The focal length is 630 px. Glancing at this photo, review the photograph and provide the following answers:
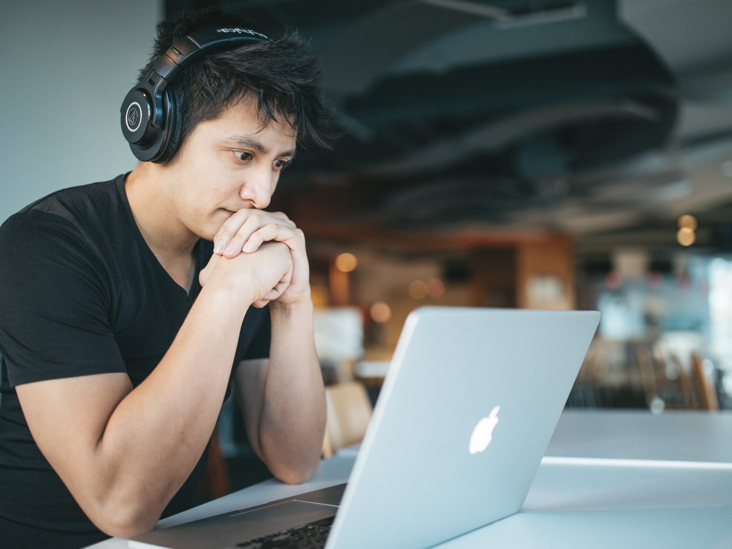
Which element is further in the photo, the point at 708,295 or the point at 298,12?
the point at 708,295

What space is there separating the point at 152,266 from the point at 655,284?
17214 millimetres

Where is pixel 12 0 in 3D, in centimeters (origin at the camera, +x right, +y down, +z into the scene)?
(-133, -103, 238)

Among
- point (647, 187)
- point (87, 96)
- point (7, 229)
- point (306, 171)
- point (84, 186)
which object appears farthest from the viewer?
point (647, 187)

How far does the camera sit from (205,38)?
1.07 m

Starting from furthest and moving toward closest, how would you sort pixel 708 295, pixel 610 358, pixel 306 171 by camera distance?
pixel 708 295
pixel 610 358
pixel 306 171

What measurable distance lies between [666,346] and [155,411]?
10944 mm

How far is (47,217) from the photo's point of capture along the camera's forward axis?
979mm

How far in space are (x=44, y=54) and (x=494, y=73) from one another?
14.0ft

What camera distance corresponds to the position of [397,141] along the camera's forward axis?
7.99 meters

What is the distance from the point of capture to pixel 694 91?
4.98m

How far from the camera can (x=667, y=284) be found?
16.2m

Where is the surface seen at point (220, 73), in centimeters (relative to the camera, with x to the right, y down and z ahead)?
(-24, -33, 105)

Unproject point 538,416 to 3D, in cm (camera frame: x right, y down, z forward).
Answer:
(23, 19, 86)

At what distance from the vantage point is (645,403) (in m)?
8.63

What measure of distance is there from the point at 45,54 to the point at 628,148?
6.52 metres

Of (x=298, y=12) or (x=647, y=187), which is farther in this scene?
(x=647, y=187)

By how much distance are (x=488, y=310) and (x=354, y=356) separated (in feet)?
33.3

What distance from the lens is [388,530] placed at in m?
0.68

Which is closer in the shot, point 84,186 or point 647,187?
point 84,186

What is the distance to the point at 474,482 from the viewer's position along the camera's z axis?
2.58 feet

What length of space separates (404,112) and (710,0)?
302cm

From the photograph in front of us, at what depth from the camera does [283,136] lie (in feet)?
3.57
